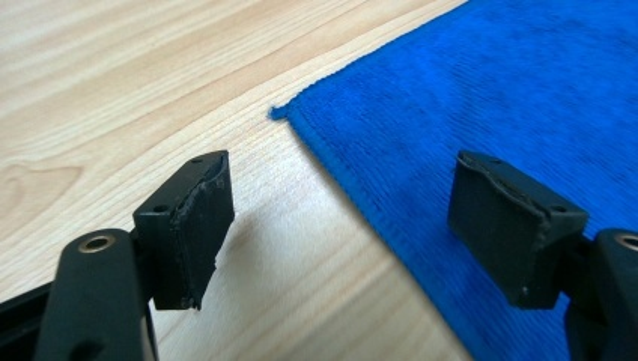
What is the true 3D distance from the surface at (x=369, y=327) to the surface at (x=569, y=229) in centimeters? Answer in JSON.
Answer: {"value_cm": 5.8}
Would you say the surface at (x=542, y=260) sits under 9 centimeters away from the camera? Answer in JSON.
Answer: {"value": true}
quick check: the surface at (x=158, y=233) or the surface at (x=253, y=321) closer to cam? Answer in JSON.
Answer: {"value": "surface at (x=158, y=233)"}
